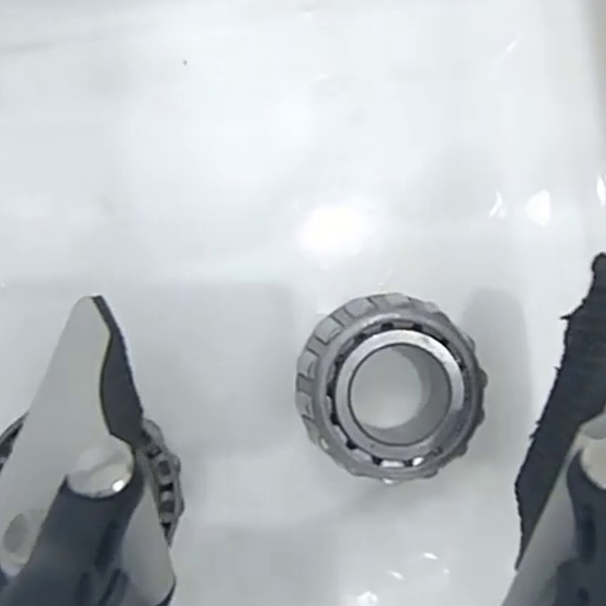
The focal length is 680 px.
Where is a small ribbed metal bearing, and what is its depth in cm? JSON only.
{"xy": [389, 376], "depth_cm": 13.8}
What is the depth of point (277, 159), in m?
0.143
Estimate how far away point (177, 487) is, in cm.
13.5
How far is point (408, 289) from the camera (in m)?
0.145
